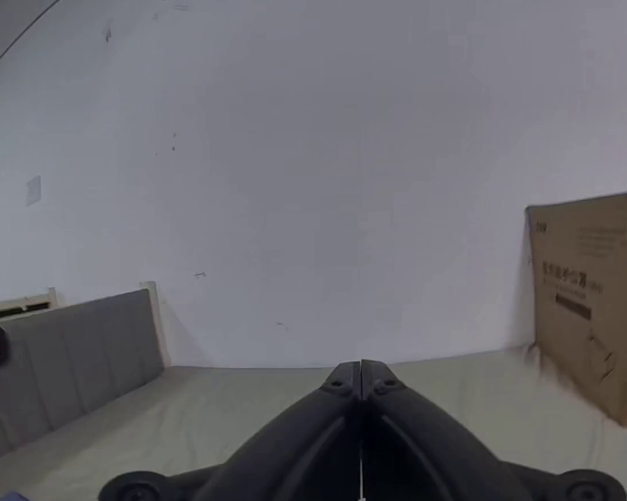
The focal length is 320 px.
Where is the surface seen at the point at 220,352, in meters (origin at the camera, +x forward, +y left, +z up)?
(1.285, 0.392, -0.425)

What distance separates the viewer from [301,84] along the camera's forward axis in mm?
1134

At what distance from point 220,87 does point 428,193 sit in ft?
3.114

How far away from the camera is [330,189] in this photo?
3.707ft

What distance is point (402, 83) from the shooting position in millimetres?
1039

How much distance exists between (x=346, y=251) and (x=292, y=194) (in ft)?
0.937

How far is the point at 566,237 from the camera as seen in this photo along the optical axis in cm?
69.2

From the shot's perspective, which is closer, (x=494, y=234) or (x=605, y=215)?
(x=605, y=215)

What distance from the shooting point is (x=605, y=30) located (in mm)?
758

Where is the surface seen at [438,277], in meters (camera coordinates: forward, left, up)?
(1.055, -0.426, -0.097)

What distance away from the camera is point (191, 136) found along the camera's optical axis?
49.87 inches

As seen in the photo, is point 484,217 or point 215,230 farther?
point 215,230

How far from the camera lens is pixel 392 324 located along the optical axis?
110.3 centimetres

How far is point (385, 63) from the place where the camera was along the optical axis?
1.048 m

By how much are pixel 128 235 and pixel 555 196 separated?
179.2cm

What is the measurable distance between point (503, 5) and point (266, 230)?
1323 mm

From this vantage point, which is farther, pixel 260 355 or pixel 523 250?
pixel 260 355

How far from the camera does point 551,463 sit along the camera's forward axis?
1.328ft

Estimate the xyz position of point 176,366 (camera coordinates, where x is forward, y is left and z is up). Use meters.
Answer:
(1.328, 0.620, -0.515)

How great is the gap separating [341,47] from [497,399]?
1.298 metres

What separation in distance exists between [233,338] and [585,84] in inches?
68.74
